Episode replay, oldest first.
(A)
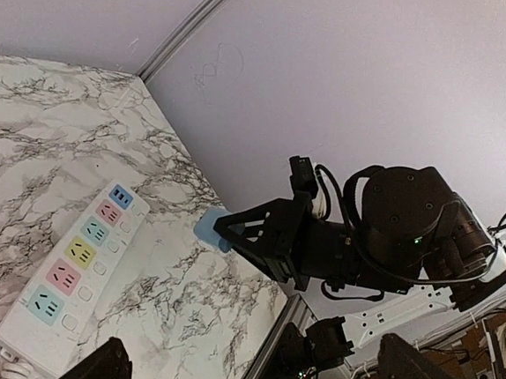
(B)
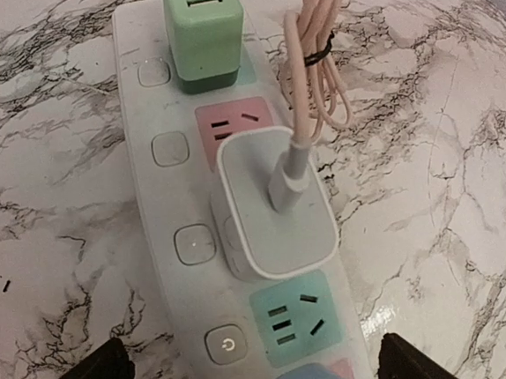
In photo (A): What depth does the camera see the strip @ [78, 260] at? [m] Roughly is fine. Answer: 0.31
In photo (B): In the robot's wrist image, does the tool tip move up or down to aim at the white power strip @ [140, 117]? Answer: up
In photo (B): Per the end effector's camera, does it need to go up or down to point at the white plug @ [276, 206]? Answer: up
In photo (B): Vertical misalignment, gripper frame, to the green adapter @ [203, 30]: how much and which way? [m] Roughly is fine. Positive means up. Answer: 0.10
